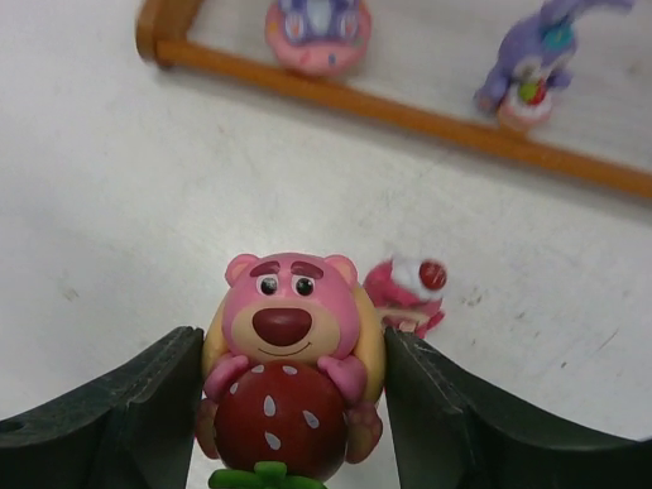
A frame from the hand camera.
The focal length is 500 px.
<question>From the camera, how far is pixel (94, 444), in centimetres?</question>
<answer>6.6 cm</answer>
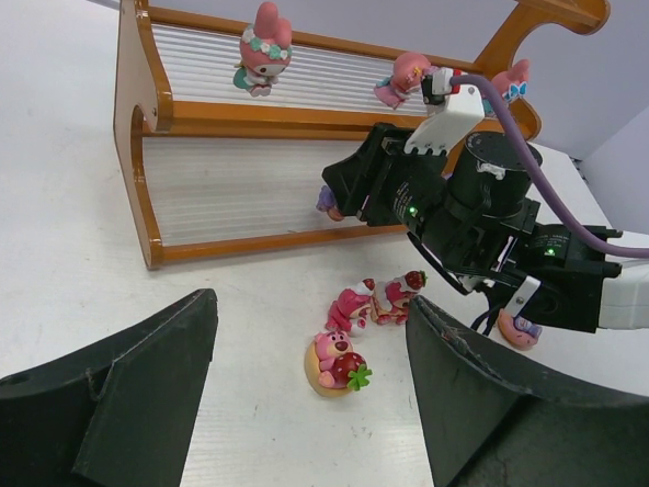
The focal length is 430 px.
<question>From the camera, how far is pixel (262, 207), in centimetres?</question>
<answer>51.6 cm</answer>
